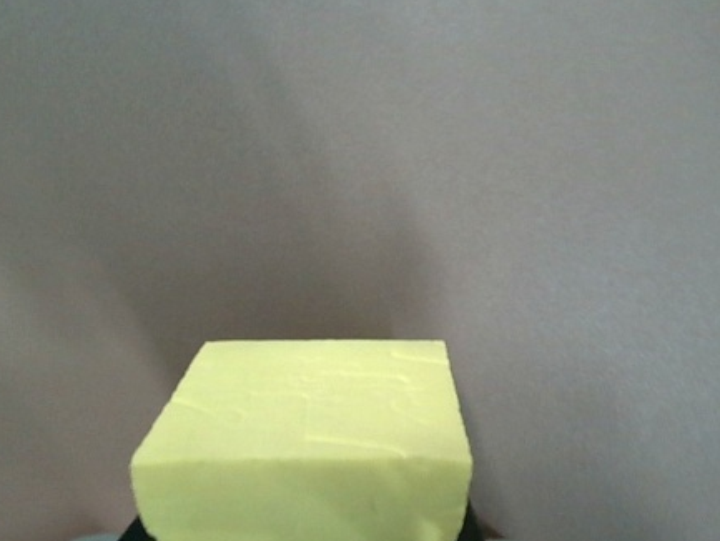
* **the yellow block at pixel x=310, y=481 vs point x=2, y=104 nearer camera:** The yellow block at pixel x=310, y=481
* **real distance point x=270, y=490 to the yellow block at pixel x=310, y=481:** 0.7 centimeters
* **point-to-point distance point x=639, y=310–point x=507, y=105:** 7.6 centimeters
* **point x=22, y=313 range from camera:** 22.6 centimeters
* **depth of point x=639, y=310:** 20.3 centimeters
* **distance point x=22, y=313 to point x=2, y=104:** 7.2 centimeters
* **range point x=604, y=325 to point x=647, y=127:** 6.2 centimeters
* **point x=647, y=127 depth value:** 19.4 centimeters
